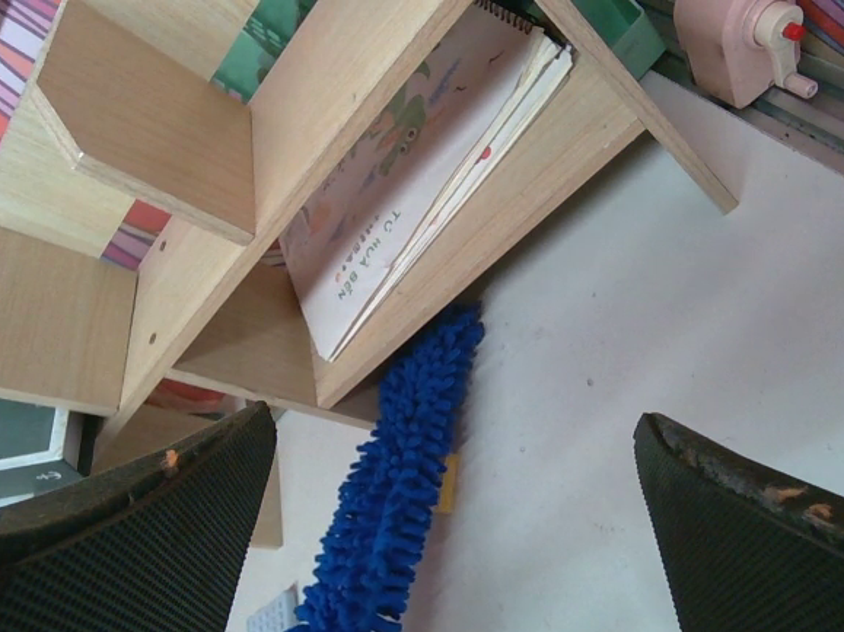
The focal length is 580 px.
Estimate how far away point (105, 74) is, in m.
0.30
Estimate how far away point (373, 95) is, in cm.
27.2
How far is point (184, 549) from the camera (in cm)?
10.2
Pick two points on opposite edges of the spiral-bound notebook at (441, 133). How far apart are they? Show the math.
True span ≈ 27.6 cm
Edge pixels: (302, 304), (531, 25)
Span in the image = sqrt((531 - 302)^2 + (304 - 25)^2) = 361 px
